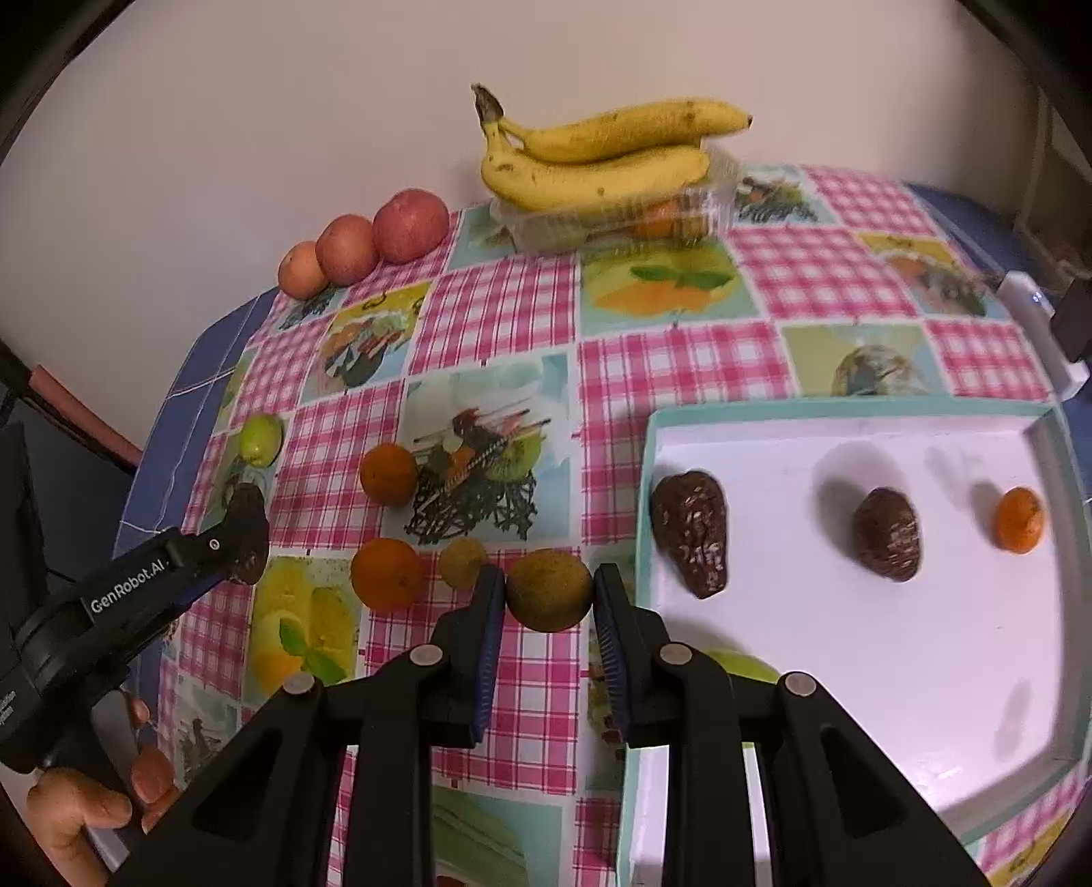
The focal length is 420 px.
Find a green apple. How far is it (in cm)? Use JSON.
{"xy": [261, 439], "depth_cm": 28.4}
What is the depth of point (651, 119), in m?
0.222
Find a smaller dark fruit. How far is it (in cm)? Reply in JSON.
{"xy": [888, 524], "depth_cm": 13.5}
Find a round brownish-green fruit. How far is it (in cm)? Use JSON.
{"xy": [550, 591], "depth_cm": 11.6}
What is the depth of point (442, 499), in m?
0.241
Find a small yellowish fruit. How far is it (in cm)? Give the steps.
Pixel: (463, 561)
Endpoints: (445, 584), (478, 540)
Apparent size = sqrt((478 - 445)**2 + (584 - 540)**2) = 55 px
True size ~ 2.8 cm
Depth = focal length * true size / apparent size = 420 * 2.8 / 55 = 21.4 cm
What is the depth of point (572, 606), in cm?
11.6
